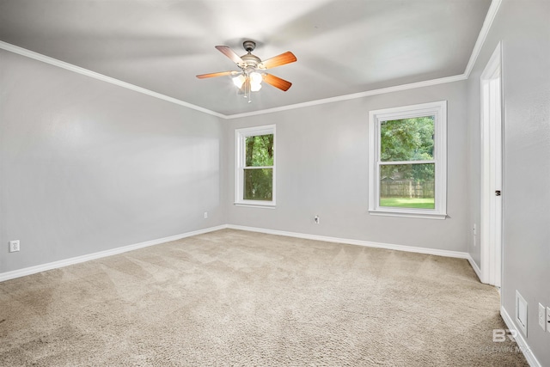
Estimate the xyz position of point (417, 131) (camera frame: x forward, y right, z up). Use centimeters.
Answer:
(391, 221, 82)

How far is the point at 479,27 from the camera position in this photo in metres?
2.39

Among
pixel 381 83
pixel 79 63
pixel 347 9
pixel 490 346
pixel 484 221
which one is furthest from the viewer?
pixel 381 83

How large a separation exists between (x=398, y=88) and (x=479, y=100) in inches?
52.6

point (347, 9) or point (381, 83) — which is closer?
point (347, 9)

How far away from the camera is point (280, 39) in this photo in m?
2.59

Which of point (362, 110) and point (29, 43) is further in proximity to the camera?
point (362, 110)

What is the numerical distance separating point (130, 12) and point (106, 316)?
255 centimetres

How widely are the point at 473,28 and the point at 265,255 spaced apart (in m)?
3.47

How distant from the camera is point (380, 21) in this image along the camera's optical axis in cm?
232

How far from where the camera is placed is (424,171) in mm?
3846

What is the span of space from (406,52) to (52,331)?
415cm

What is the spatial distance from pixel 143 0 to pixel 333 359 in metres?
2.94

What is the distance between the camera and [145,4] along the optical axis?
208cm

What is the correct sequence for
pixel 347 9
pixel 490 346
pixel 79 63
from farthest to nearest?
pixel 79 63
pixel 347 9
pixel 490 346

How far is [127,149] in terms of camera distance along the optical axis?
3871 millimetres

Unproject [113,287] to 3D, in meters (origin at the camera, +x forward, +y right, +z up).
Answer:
(2.54, -1.63, -1.05)

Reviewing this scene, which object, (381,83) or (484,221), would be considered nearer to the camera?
(484,221)

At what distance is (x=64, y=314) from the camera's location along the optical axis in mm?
2027

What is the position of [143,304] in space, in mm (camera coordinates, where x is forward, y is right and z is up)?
(2178, -1143, -1050)

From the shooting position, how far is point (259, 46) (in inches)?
107

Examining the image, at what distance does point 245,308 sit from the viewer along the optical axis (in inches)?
82.7

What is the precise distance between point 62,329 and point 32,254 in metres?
1.72
